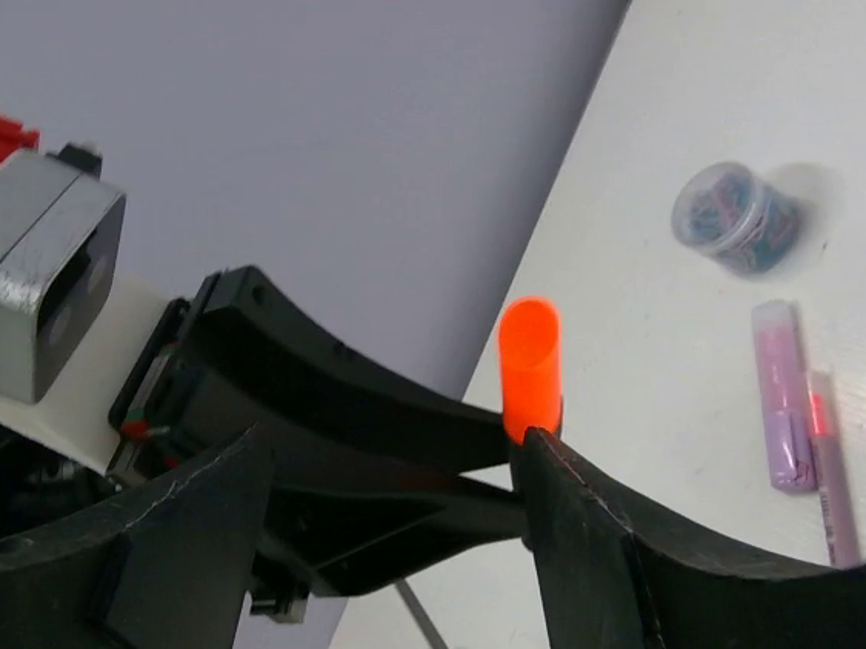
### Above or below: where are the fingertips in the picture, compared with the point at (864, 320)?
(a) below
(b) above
(a) below

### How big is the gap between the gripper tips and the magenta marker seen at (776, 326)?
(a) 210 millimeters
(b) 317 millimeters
(b) 317 millimeters

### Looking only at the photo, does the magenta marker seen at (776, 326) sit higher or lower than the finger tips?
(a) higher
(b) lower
(a) higher

